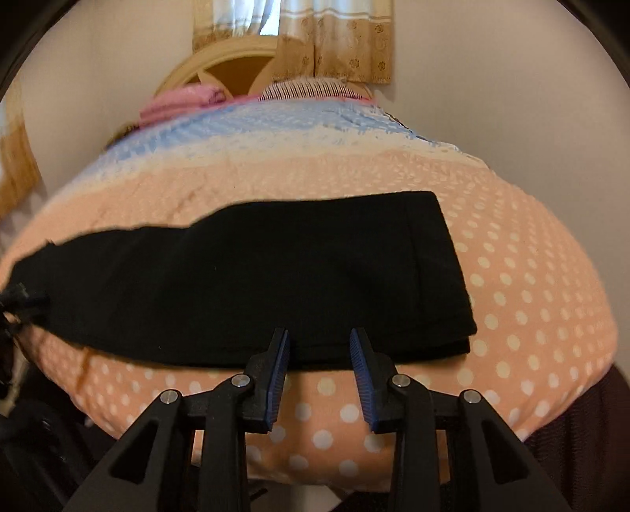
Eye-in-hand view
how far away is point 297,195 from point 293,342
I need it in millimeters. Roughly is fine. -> 185
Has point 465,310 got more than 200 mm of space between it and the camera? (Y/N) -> N
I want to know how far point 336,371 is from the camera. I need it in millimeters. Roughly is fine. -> 119
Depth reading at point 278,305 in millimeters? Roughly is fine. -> 136
